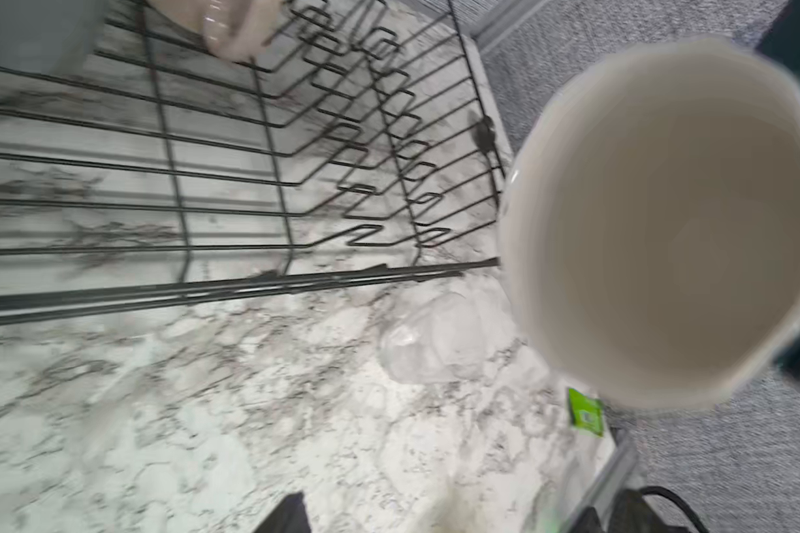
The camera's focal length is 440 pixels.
What two moves in the plane at right angles to the fingers would put the TCP in line with the rack near (170, 177)? (in mm) Number only. Use signs: + is left and down.

(198, -1)

Ignoring left-right and up-down, how far ahead of the fingers along the approach axis is the rack near (170, 177)? (in mm) Number only.

238

